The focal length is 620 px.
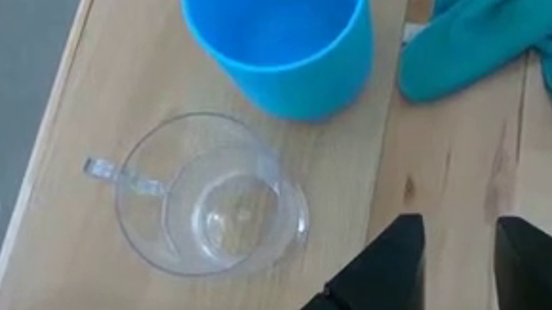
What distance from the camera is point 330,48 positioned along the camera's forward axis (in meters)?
0.288

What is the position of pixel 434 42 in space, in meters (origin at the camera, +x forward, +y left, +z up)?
(0.506, -0.135, 0.095)

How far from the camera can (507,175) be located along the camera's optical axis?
1.625 ft

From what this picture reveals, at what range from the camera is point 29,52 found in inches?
64.06

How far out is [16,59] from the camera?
1.631 m

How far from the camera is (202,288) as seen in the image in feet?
1.263

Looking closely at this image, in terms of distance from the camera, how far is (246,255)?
37.9cm

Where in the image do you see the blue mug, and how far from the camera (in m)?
(276,4), 0.354 m

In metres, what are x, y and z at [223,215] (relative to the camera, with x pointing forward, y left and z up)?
(0.387, 0.029, -0.036)

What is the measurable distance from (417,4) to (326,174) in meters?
0.224

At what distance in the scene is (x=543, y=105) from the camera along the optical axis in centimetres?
49.8

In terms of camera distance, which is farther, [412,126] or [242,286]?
[412,126]

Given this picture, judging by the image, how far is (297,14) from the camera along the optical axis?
359 millimetres

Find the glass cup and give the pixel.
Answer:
(212, 193)

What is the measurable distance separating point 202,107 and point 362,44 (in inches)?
5.39

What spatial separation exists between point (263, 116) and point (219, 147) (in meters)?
0.033

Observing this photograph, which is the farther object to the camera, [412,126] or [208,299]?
[412,126]

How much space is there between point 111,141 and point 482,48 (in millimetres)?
291
